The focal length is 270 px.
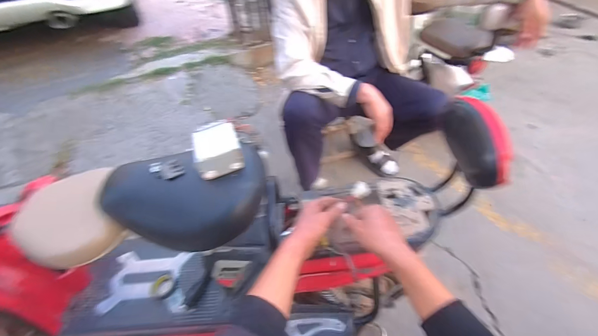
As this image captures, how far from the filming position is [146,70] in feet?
5.72

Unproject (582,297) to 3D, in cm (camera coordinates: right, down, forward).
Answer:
(95.8, 43.9, 92.4)

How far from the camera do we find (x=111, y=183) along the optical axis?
0.46 metres

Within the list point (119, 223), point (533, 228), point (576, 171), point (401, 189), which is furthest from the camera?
point (576, 171)

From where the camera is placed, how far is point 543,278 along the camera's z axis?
100.2 cm

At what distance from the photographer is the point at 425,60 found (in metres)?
1.35

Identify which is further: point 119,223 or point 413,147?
point 413,147

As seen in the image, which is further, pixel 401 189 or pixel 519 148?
pixel 519 148

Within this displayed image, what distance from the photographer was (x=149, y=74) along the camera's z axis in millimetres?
1736

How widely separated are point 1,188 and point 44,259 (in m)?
1.35

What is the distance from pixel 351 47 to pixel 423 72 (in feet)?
1.92

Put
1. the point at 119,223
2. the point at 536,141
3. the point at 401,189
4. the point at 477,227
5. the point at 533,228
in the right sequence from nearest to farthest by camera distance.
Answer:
the point at 119,223 → the point at 401,189 → the point at 533,228 → the point at 477,227 → the point at 536,141

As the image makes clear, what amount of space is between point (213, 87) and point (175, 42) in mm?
782

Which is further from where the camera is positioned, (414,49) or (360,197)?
(414,49)

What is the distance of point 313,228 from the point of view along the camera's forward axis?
485 mm

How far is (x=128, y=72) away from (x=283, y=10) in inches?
52.01

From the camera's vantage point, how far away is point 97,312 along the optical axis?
26.55 inches

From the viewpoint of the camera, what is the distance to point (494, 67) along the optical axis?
6.330 feet

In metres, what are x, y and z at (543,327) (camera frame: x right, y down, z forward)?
(0.875, 0.571, 0.976)

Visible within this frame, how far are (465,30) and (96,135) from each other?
5.949ft

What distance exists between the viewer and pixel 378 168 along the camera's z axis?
4.434ft

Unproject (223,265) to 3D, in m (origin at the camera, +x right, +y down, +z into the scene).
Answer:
(-0.165, 0.212, 0.594)

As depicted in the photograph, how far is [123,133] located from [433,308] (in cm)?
169.1
